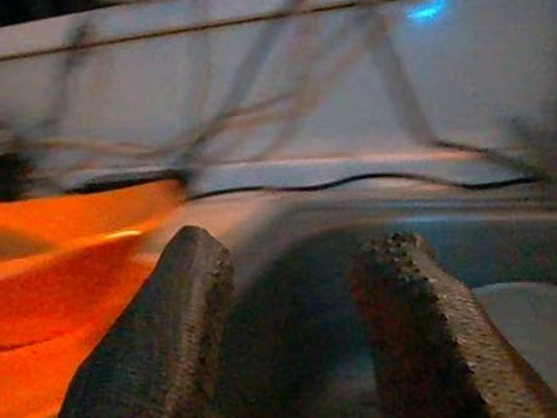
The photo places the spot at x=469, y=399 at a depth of 0.063 m.
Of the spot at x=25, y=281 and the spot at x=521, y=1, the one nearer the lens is the spot at x=25, y=281.
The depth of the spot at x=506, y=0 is 0.507 m.
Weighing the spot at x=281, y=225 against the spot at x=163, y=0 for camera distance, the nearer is the spot at x=281, y=225.
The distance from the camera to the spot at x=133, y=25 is 0.624 m.
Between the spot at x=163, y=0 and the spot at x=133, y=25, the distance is 0.053 m.
